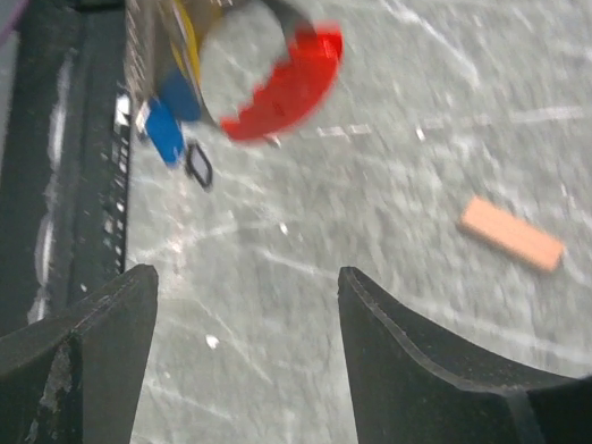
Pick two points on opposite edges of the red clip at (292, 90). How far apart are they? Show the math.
Actual span ≈ 2.7 cm
Endpoints: (272, 73), (313, 109)
Span in pixels = √((313 - 272)² + (109 - 73)²) = 55 px
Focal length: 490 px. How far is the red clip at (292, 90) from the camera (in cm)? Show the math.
Distance from the camera = focal length × actual span / span in pixels = 490 × 2.7 / 55 = 24.1 cm
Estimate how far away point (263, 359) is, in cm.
37.8
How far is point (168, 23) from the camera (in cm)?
20.3
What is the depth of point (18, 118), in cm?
46.1
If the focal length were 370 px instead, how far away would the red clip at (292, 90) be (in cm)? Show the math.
Distance from the camera = focal length × actual span / span in pixels = 370 × 2.7 / 55 = 18.2 cm
